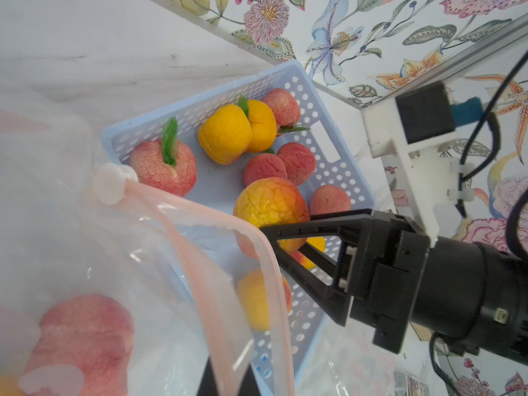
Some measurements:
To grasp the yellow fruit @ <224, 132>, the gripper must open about 5.9cm.
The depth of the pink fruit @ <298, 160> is 36.1cm.
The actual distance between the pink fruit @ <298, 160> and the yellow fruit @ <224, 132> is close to 12.7cm.
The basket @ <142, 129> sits 21.4cm from the camera.
